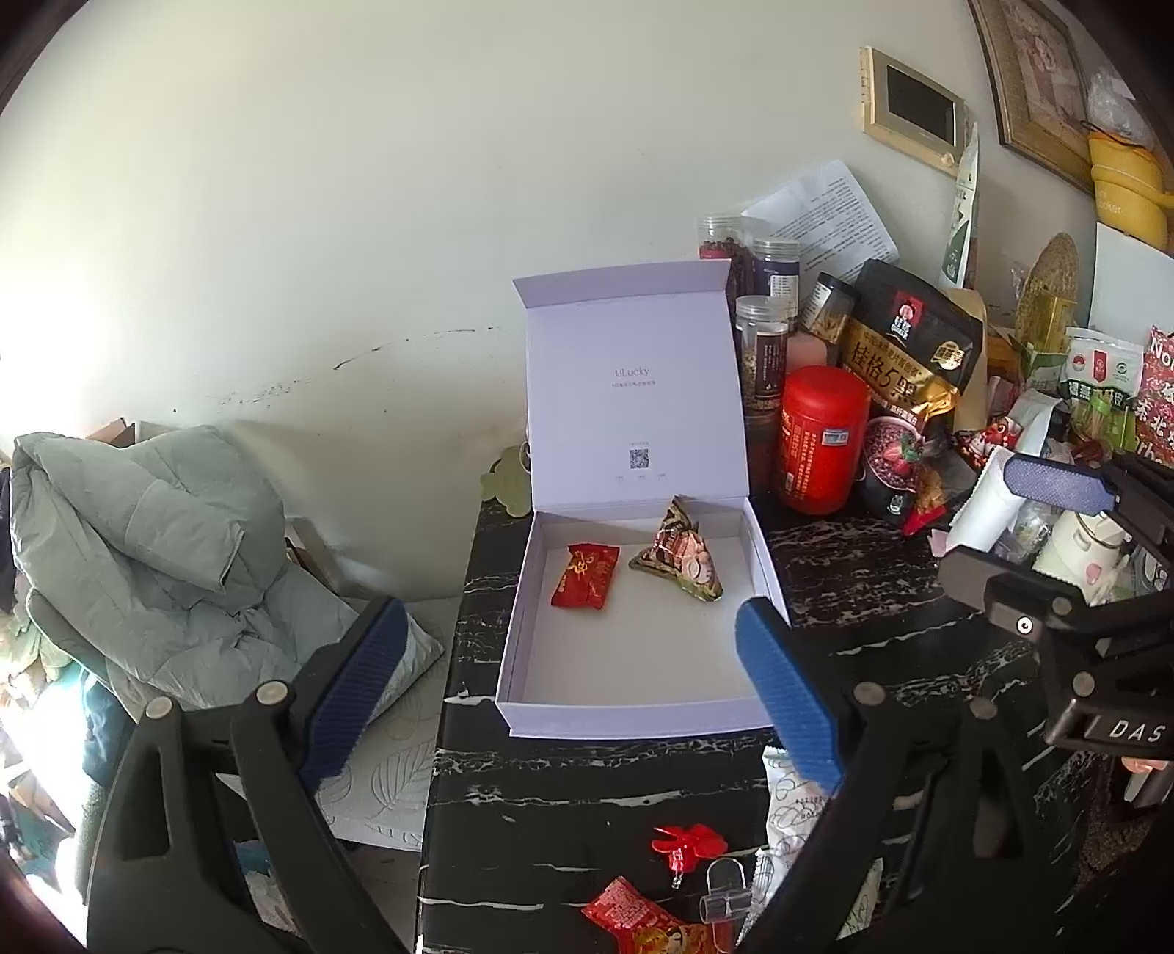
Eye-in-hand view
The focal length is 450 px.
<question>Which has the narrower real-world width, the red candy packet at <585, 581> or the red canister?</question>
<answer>red candy packet</answer>
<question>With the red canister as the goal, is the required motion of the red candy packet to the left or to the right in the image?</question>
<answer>right</answer>
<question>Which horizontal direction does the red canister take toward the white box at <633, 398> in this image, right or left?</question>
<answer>left</answer>
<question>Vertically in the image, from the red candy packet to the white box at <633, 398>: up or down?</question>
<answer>up</answer>
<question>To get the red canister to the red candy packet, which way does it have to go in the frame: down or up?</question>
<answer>down</answer>
